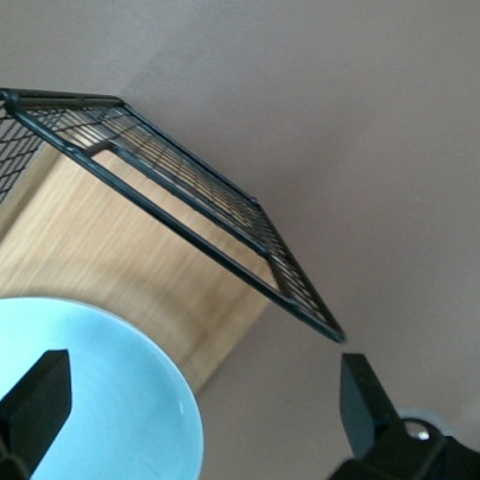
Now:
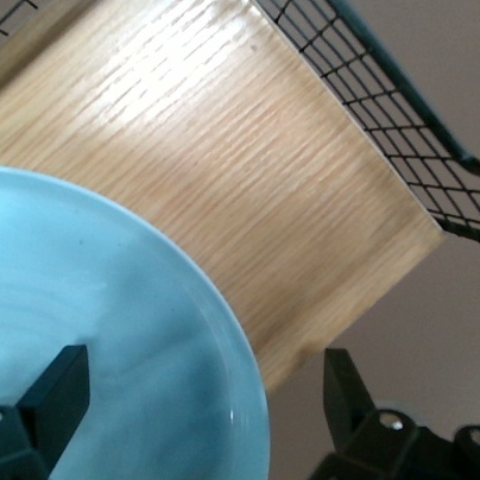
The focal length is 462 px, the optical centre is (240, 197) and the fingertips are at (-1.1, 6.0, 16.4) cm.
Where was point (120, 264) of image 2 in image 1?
[89, 327]
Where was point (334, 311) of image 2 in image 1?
[231, 328]
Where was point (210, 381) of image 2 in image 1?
[164, 394]
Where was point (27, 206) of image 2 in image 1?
[31, 309]
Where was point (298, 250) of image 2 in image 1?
[200, 297]
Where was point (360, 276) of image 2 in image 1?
[242, 305]
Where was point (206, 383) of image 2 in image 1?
[162, 395]
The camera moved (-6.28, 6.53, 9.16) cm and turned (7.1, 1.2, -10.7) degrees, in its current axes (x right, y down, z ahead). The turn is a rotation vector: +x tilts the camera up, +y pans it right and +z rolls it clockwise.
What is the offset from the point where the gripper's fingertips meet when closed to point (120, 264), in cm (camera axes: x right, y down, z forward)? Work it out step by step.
In image 1: (89, 327)
Lens distortion: small
Without the rotation = (89, 327) rotated by (-7.1, -1.2, 10.7) degrees = (44, 359)
Disparity in y = 359 - 264 = 95 px
Pixels from centre = 359 - 197 = 162 px
Depth = (focal length × move down - pixels from centre × move ahead) / disparity = (462 × 6.53 - 162 × 9.16) / 95 = (3016.86 - 1483.92) / 95 = 1532.94 / 95 = 16.1 cm
Right of the camera = (x - centre x) × depth / focal length = (120 - 240) × 16.1 / 462 = -4.2 cm
Down from the camera = (y - centre y) × depth / focal length = (264 - 197) × 16.1 / 462 = 2.3 cm
Offset = (right, down, depth) - fingertips = (-4.2, 2.3, 16.1) - (-1.1, 6.0, 16.4) = (-3.1, -3.7, -0.3) cm
Between the fingers? no
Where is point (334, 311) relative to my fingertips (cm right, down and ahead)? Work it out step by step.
In image 1: (231, 328)
Lens distortion: small
Without the rotation = (231, 328) rotated by (-7.1, -1.2, 10.7) degrees = (190, 387)
Disparity in x = 190 - 334 = -144 px
Pixels from centre = 190 - 240 = -50 px
Depth = (focal length × move right - pixels from centre × move ahead) / disparity = (462 × (-6.28) - (-50) × 9.16) / (-144) = (-2901.36 - (-458)) / (-144) = -2443.36 / (-144) = 17.0 cm
Right of the camera = (x - centre x) × depth / focal length = (334 - 240) × 17.0 / 462 = 3.5 cm
Down from the camera = (y - centre y) × depth / focal length = (311 - 197) × 17.0 / 462 = 4.2 cm
Offset = (right, down, depth) - fingertips = (3.5, 4.2, 17.0) - (-1.1, 6.0, 16.4) = (4.6, -1.8, 0.6) cm
Between the fingers? maybe
